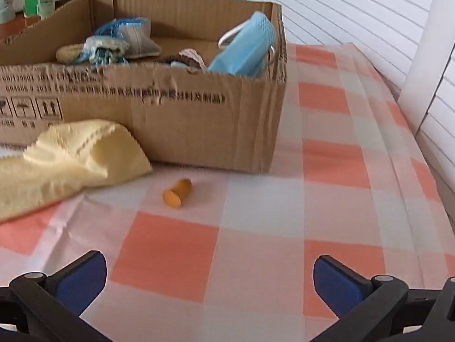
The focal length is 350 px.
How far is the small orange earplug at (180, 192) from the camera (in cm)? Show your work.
Real size ≈ 2.3 cm
Edges: (165, 204), (192, 184)
Apparent size = √((192 − 165)² + (204 − 184)²) = 34 px
Depth = focal length × real size / apparent size = 350 × 2.3 / 34 = 23.7 cm
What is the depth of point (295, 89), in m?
0.364
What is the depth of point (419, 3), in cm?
35.9
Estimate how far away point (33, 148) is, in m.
0.245
